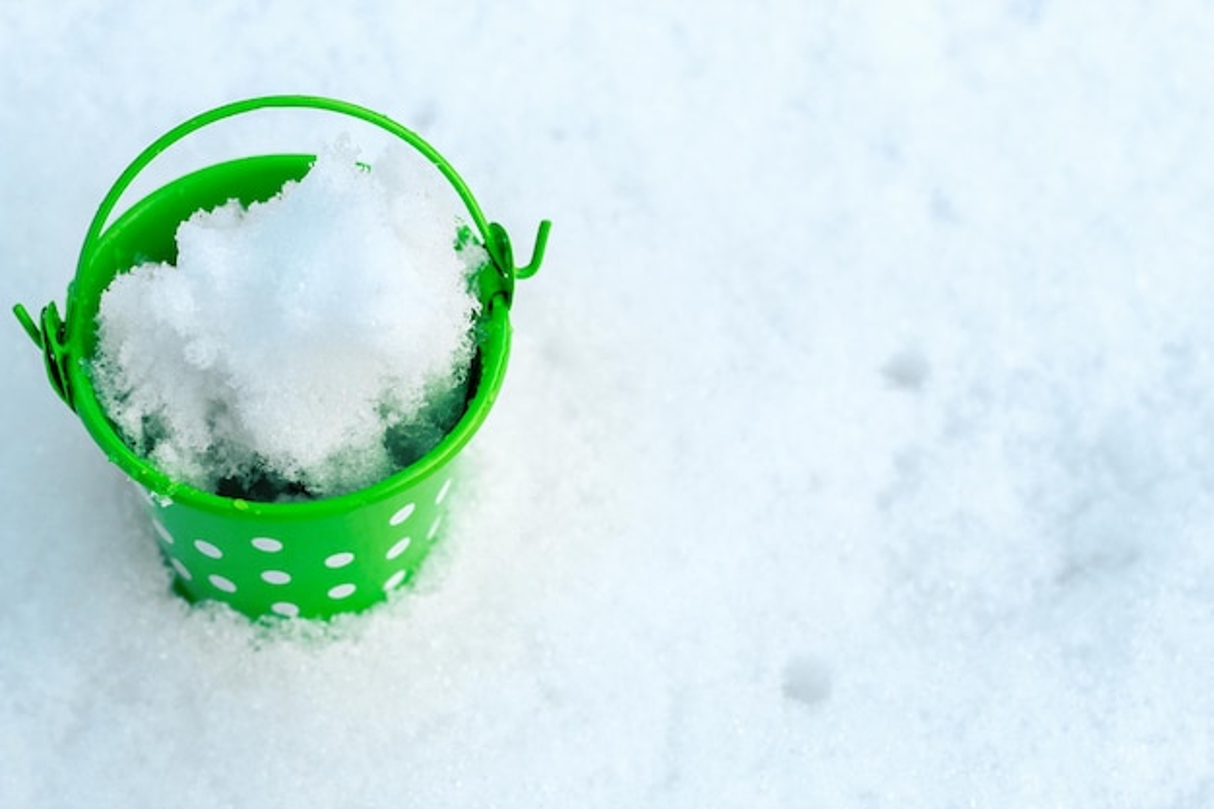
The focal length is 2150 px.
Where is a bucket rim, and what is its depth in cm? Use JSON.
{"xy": [266, 509], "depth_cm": 36.2}
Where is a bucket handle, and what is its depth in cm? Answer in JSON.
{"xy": [487, 227], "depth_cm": 38.6}
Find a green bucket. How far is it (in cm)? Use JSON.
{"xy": [251, 530], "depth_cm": 37.3}
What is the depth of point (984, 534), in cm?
44.1
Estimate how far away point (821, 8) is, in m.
0.50
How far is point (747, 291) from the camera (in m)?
0.46
